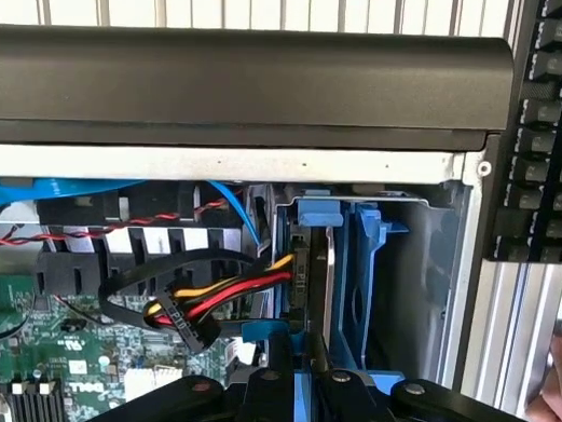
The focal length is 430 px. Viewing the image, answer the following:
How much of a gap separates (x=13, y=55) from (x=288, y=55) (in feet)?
0.287

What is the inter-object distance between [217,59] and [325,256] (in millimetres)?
85

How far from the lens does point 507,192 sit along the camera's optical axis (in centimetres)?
30.2

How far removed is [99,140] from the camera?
0.454ft

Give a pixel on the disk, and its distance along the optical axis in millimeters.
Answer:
(312, 287), 174 millimeters

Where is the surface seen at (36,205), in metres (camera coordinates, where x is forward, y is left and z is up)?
(0.209, 0.124, 0.003)

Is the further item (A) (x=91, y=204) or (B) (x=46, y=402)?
(B) (x=46, y=402)

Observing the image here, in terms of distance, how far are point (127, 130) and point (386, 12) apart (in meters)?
0.233

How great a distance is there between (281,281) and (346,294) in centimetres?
6.5

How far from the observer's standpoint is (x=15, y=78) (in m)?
0.132

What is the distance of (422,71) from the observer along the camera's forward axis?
0.463ft

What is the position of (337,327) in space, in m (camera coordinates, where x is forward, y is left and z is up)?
(0.214, -0.028, -0.059)

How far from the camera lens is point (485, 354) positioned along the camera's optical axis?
1.191 ft

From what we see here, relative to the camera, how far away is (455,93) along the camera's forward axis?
0.467 feet

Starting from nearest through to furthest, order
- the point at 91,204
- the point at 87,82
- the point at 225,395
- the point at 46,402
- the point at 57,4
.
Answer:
the point at 225,395
the point at 87,82
the point at 91,204
the point at 57,4
the point at 46,402

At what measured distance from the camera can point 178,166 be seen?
142mm

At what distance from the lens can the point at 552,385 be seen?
1.164 feet

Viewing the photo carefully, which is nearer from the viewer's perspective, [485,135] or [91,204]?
[485,135]
